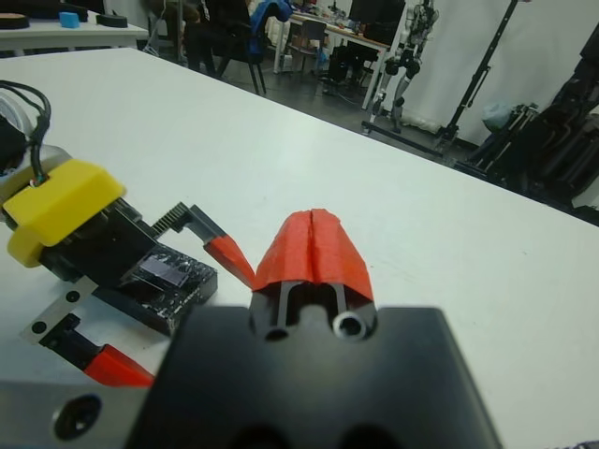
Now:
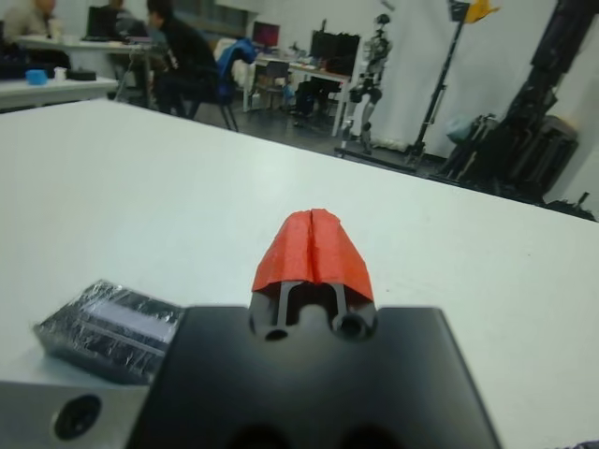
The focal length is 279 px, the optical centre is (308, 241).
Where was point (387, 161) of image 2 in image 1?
[416, 142]
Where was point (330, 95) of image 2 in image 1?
[366, 64]
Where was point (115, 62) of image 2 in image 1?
[149, 7]
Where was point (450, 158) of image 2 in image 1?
[482, 146]
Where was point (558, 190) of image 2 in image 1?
[589, 194]
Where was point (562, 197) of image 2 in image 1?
[592, 203]
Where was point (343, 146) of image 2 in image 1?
[371, 120]
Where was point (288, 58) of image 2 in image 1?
[326, 18]
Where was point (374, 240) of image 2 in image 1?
[375, 220]
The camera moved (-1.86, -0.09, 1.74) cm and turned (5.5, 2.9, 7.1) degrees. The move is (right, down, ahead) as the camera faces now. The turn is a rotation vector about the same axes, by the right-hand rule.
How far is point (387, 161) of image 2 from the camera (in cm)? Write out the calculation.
In image 1: (416, 142)
Lens distortion: small
Corrected for the turn = (416, 142) rotated by (-5.5, -2.9, -7.1) degrees = (386, 162)
Disparity in x = 386 - 387 = -1 px, too small to triangulate
Depth ≈ 314.6 cm
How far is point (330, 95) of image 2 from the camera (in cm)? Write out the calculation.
In image 1: (366, 64)
Lens distortion: small
Corrected for the turn = (366, 64) rotated by (-5.5, -2.9, -7.1) degrees = (329, 96)
Disparity in x = 329 - 330 = -1 px, too small to triangulate
Depth ≈ 391.3 cm
